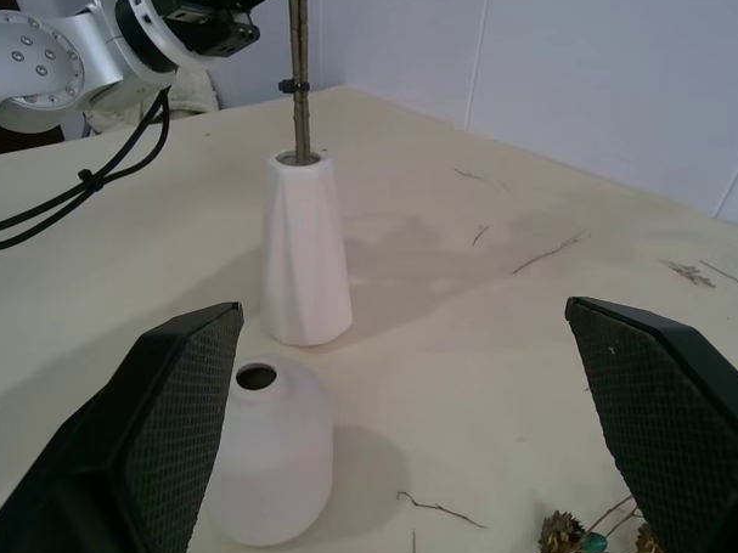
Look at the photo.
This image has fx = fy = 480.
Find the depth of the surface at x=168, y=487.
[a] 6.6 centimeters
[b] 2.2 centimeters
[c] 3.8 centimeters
[a]

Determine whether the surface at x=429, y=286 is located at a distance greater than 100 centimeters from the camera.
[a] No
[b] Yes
[a]

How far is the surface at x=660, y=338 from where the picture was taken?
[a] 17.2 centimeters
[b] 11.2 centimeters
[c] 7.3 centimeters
[c]

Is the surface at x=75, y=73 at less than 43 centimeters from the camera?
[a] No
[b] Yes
[b]

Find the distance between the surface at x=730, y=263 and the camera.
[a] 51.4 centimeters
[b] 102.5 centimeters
[a]

